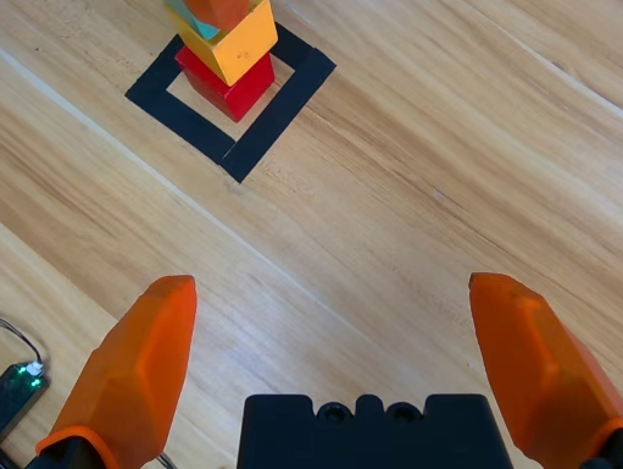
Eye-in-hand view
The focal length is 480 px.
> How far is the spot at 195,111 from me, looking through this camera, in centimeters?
It's about 32.6 centimeters away.
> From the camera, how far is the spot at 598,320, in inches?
I'd estimate 11.6 inches.
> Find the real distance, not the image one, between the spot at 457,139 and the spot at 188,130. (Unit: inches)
Looks like 7.0 inches.
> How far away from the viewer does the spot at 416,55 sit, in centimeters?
Somewhere near 32.5 centimeters.
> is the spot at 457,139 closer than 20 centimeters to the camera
No.
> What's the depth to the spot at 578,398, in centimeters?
Maybe 9.4 centimeters.
